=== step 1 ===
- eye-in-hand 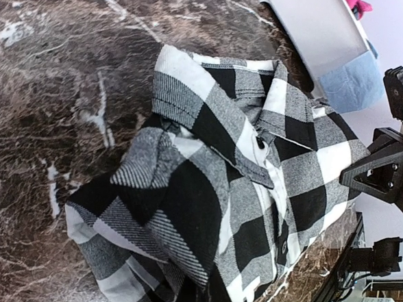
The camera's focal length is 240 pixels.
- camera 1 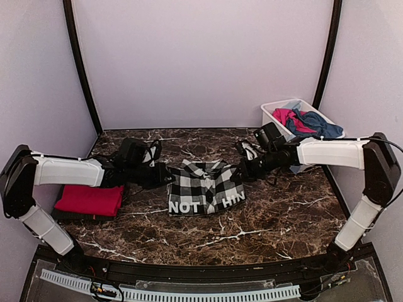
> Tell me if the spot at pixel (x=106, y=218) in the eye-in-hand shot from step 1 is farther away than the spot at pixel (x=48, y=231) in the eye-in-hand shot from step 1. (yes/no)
no
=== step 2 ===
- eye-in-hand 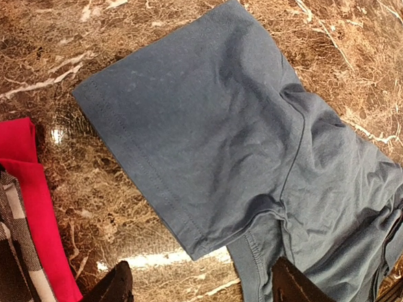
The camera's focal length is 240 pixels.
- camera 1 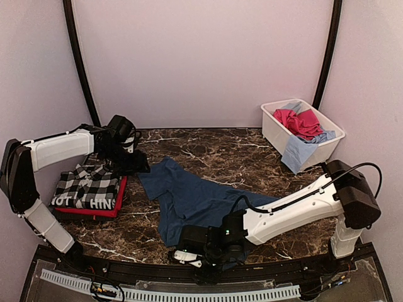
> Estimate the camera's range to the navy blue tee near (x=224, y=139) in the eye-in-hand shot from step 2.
Approximately 19.4 centimetres.
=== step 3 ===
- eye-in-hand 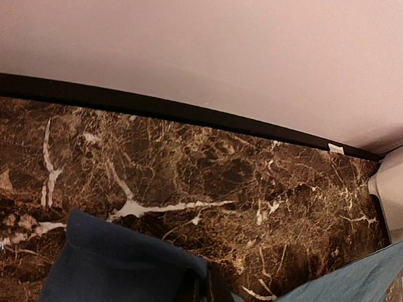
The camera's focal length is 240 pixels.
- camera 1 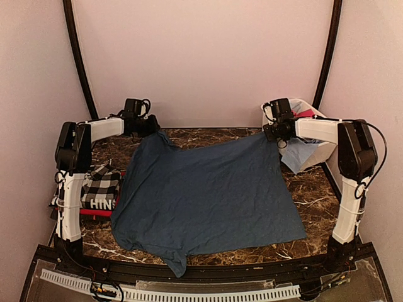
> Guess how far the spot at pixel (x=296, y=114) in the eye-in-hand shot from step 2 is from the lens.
It's 17.3 centimetres away.
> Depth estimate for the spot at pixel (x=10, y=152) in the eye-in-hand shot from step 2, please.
It's about 12.6 centimetres away.
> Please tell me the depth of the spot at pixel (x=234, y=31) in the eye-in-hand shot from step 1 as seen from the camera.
34.2 centimetres.
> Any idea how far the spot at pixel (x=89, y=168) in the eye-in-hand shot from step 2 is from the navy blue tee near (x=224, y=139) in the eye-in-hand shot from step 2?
roughly 11.2 centimetres
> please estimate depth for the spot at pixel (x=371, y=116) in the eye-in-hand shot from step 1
57.6 centimetres from the camera.
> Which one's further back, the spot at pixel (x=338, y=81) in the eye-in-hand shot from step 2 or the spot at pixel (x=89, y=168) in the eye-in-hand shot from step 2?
The farther one is the spot at pixel (x=338, y=81) in the eye-in-hand shot from step 2.
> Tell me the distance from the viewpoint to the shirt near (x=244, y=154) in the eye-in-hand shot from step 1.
The shirt near (x=244, y=154) in the eye-in-hand shot from step 1 sits about 15.5 centimetres away.
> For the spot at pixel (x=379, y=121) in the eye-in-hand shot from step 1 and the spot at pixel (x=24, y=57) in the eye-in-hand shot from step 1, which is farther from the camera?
The spot at pixel (x=379, y=121) in the eye-in-hand shot from step 1 is the farther one.
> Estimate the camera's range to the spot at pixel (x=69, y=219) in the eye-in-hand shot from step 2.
Looks like 16.7 centimetres.
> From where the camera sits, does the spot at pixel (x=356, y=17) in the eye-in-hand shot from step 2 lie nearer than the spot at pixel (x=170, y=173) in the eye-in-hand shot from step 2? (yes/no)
no
